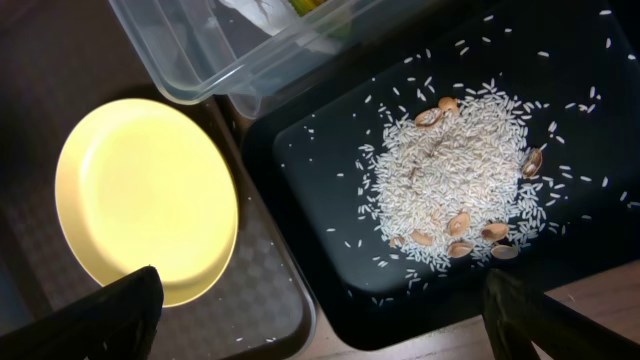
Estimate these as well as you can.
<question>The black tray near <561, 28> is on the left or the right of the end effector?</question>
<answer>right</answer>
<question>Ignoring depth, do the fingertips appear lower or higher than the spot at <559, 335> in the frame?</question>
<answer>higher</answer>
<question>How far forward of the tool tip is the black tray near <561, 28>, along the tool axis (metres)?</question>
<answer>about 0.163 m</answer>
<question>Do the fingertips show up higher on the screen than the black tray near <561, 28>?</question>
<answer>no</answer>
